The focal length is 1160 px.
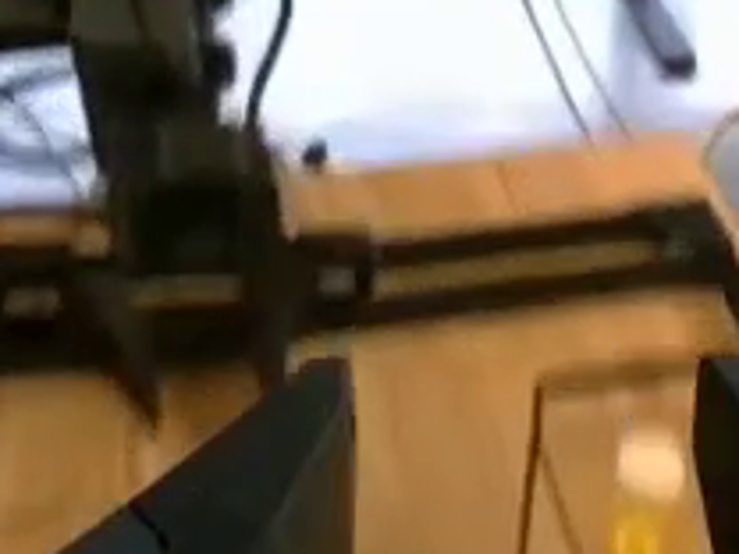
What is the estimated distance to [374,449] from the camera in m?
0.731

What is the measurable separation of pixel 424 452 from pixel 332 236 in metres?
0.195

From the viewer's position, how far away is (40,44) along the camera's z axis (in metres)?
1.018

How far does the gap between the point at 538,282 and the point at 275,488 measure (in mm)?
753

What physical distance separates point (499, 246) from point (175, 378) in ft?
0.826

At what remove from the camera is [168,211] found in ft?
1.864

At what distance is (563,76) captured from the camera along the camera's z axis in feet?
8.679

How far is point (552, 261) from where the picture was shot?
2.767 feet

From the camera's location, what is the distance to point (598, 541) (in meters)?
0.497

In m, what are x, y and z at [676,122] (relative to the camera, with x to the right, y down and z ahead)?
(0.684, -0.344, 2.499)

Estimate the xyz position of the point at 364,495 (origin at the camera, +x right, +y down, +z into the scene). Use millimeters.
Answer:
(-2, 131, 703)

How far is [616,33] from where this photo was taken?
277.5cm

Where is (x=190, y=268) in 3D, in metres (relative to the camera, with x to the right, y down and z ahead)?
(-0.086, -0.005, 0.565)

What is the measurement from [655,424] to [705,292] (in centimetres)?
30.3

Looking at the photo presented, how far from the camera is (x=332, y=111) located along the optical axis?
2.541 meters

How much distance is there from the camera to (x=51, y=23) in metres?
1.008

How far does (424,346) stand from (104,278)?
1.012ft

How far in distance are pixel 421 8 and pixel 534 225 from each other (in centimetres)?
213.8
